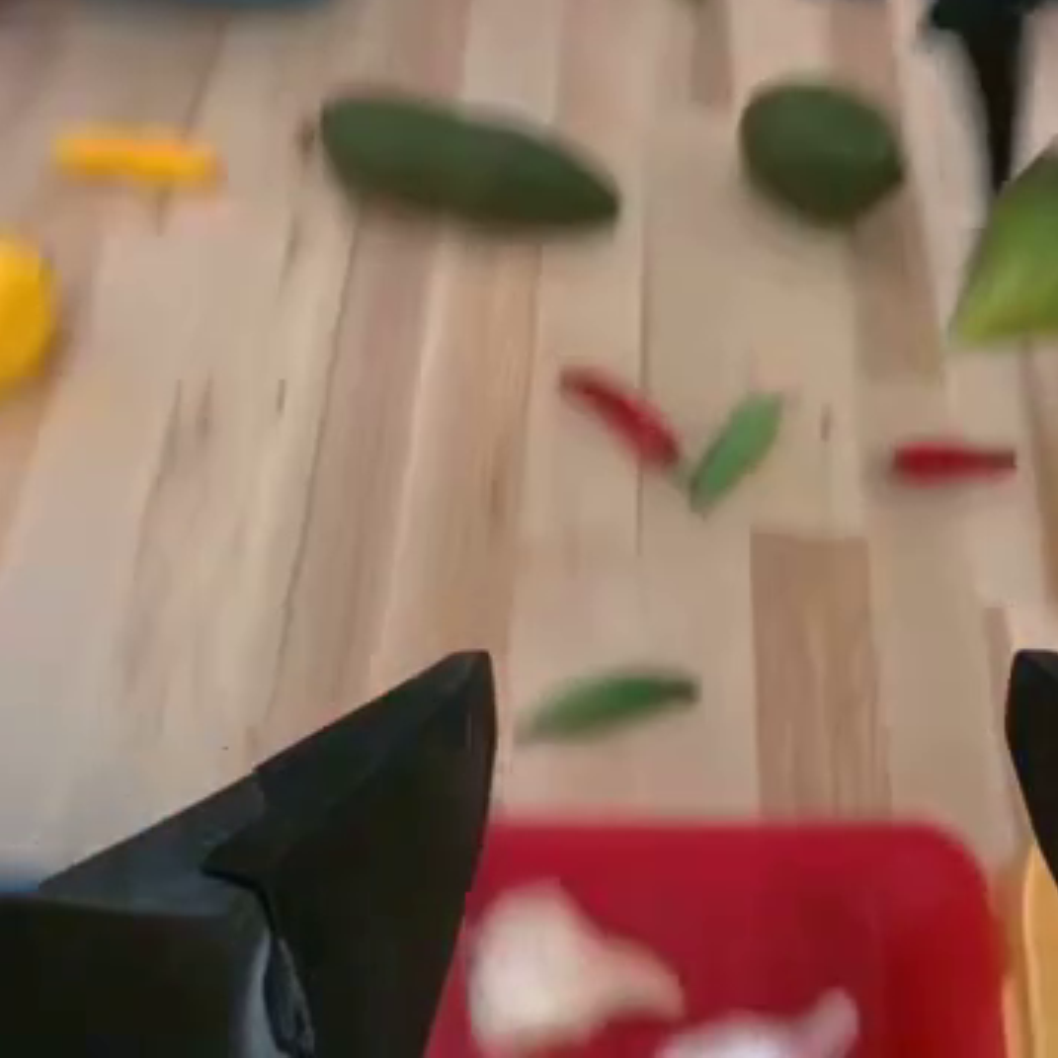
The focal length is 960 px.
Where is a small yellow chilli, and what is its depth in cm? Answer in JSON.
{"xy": [137, 155], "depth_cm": 39.4}
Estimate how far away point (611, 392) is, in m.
0.377
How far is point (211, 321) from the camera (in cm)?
37.5
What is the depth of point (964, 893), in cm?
26.2
